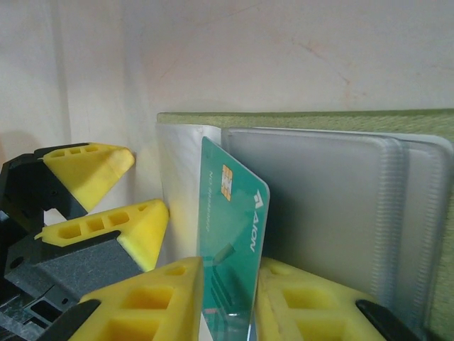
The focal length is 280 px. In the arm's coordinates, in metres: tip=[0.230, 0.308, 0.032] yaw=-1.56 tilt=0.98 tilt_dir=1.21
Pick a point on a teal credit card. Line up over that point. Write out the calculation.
Teal credit card: pixel (230, 241)
Going straight down, the gripper lands at: (229, 270)
Offset right in the picture ≈ -0.001 m
Offset up in the picture ≈ 0.010 m
Picture right, in the arm's axes = (cos(yaw), sin(yaw)) = (cos(-1.56), sin(-1.56)) = (0.011, -1.000)
Picture up, in the arm's axes = (-sin(yaw), cos(yaw)) = (1.000, 0.011)
Move = offset right × picture right + offset up × picture up = -0.001 × (0.011, -1.000) + 0.010 × (1.000, 0.011) = (0.010, 0.001) m
Goal = tip + move = (0.230, 0.308) + (0.010, 0.001) = (0.240, 0.309) m
Length of the move = √(0.010² + 0.001²) = 0.010 m
Lined up to begin with (within 0.02 m)? 0.010 < 0.02, so yes
